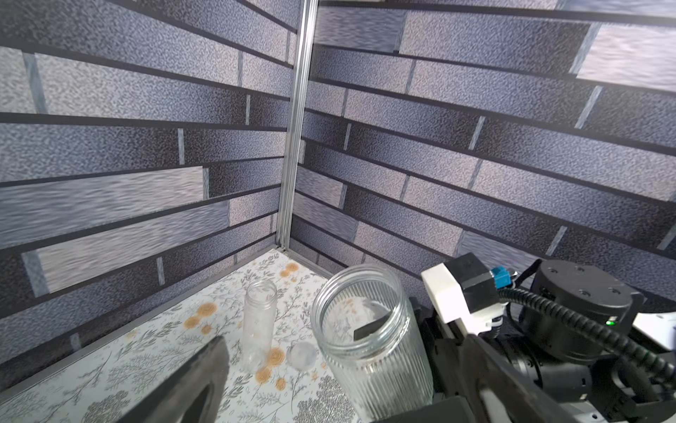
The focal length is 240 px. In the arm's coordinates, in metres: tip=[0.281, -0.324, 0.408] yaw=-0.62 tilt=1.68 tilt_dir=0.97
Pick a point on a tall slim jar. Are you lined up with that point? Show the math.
Tall slim jar: pixel (371, 381)
Going straight down, the gripper lands: below the picture
Offset right in the picture ≈ 0.034 m
Offset up in the picture ≈ 0.040 m
Picture right, in the arm's axes = (cos(yaw), sin(yaw)) = (cos(-0.62), sin(-0.62)) = (0.814, -0.581)
Picture up, in the arm's axes = (-sin(yaw), cos(yaw)) = (0.581, 0.814)
Move = offset right * picture right + offset up * picture up = 0.034 * (0.814, -0.581) + 0.040 * (0.581, 0.814) = (0.051, 0.013) m
Target = tip + move = (0.281, -0.324) + (0.051, 0.013) = (0.332, -0.311) m
Distance to move = sqrt(0.051^2 + 0.013^2) = 0.053 m
Lined up (within 0.02 m)? 0.053 >= 0.02, so no
